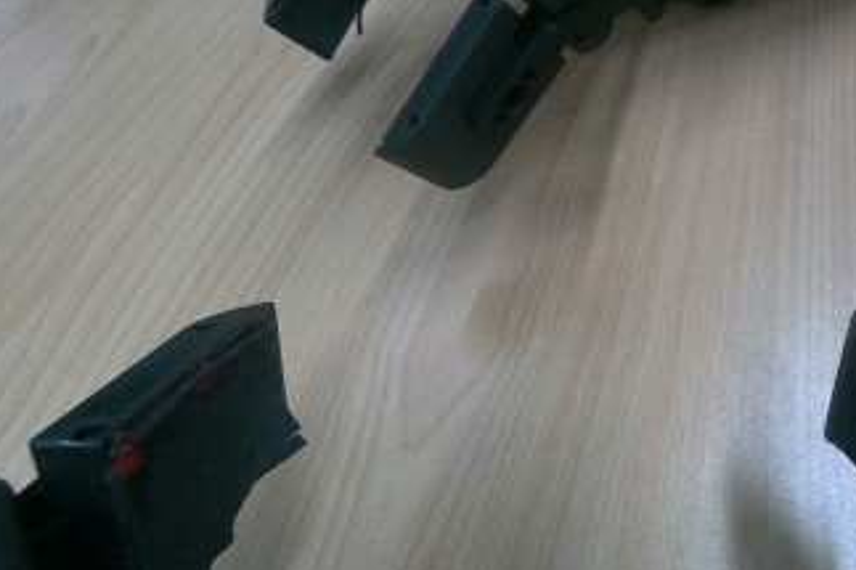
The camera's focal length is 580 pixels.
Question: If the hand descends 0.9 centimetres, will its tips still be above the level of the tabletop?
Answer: yes

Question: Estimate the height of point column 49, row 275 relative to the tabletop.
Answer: ~0.0 centimetres

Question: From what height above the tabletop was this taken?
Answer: ~11.9 centimetres

